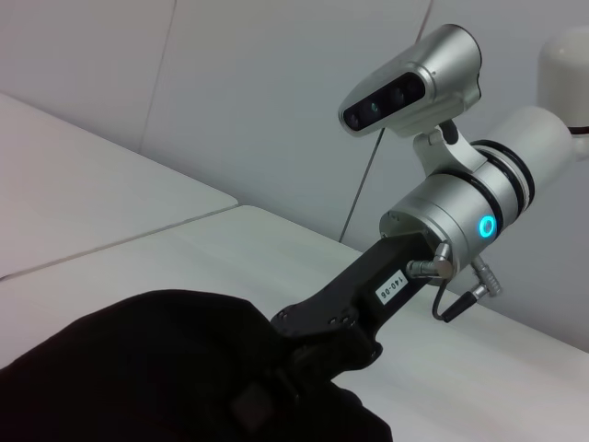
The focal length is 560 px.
From this vantage point, how far off is the spot at 464,122?
=> 0.797 meters.
Which object has the greater depth, the spot at 468,364 or the spot at 195,54?
=> The spot at 195,54.
Guess how far the spot at 162,251 is from the lens.
=> 0.617 meters.
I'd like the distance from the camera to the spot at 106,36.
=> 0.939 meters.
I want to know how far the spot at 222,80 is from the camera.
=> 0.895 meters.
How much is the distance from the spot at 195,54 to the spot at 468,364?
=> 0.616 meters.
What's the distance between the spot at 464,122 and the spot at 106,36?
=> 0.592 meters.
